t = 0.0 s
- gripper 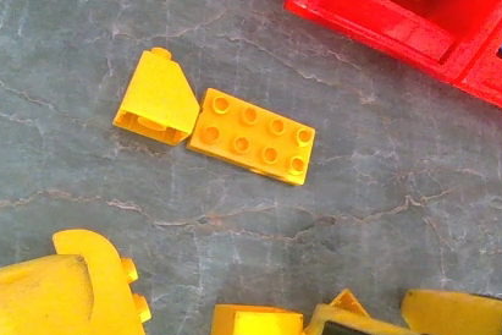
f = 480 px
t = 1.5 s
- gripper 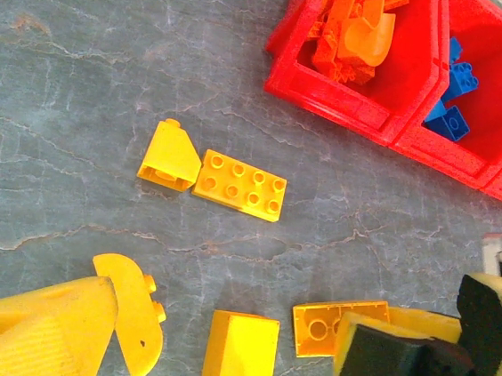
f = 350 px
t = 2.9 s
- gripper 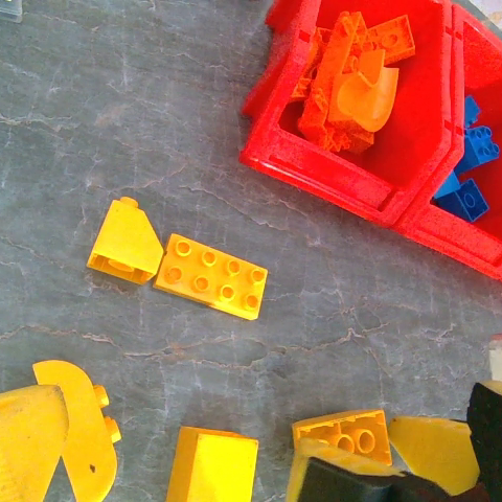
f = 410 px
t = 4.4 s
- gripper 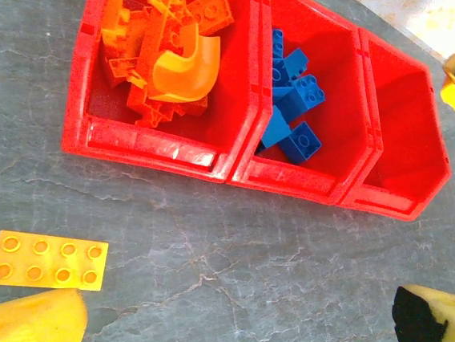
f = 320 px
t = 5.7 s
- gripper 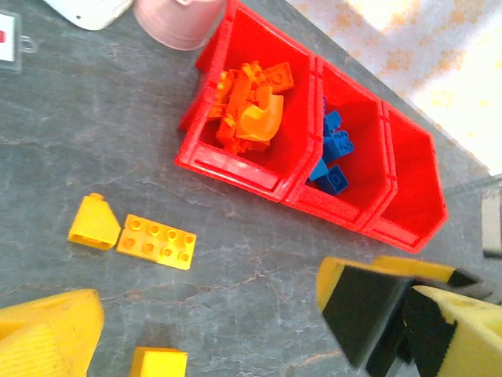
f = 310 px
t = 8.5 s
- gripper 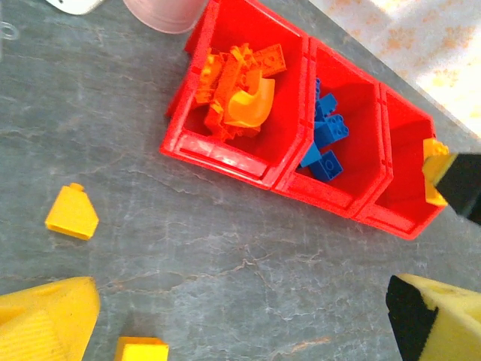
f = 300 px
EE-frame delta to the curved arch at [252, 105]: right: 0.4 in / up: 0.4 in / forward: 9.4 in
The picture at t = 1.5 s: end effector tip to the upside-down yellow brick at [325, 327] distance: 6.6 in
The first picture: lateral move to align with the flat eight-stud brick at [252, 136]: left: 1.4 in
